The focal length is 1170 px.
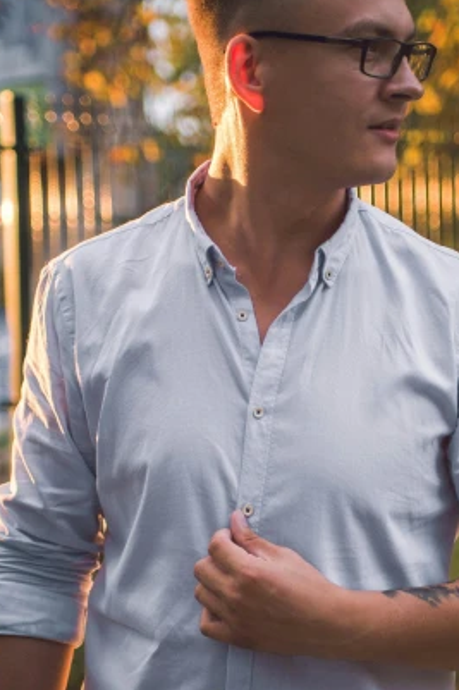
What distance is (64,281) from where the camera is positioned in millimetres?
1765

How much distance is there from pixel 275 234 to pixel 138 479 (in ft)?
1.41

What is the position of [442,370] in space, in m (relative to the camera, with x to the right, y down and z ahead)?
(0.30, 0.04, 1.61)

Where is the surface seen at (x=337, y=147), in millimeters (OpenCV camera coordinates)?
(155, -281, 1671)

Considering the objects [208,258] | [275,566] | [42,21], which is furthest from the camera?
[42,21]

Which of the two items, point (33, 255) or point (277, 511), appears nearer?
point (277, 511)

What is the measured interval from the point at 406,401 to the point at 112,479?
0.43 m

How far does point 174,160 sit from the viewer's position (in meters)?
4.97

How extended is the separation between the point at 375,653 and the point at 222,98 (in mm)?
881

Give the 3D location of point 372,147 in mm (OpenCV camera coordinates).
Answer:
(205, -283, 1678)

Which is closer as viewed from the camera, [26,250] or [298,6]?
[298,6]

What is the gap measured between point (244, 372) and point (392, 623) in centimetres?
40

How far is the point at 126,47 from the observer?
7.39m

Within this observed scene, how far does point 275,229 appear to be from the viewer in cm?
177

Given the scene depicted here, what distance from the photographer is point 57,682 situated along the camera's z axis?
1.73 meters

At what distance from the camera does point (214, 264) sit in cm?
174

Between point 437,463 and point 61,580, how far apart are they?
593 mm

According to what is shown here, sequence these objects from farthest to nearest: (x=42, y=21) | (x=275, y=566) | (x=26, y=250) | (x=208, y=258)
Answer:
(x=42, y=21), (x=26, y=250), (x=208, y=258), (x=275, y=566)

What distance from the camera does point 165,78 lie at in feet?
26.1

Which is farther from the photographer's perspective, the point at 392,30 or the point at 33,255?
the point at 33,255

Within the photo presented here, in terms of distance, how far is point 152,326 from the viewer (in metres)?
1.68

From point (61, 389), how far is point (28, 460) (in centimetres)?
12

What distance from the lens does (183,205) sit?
73.2 inches
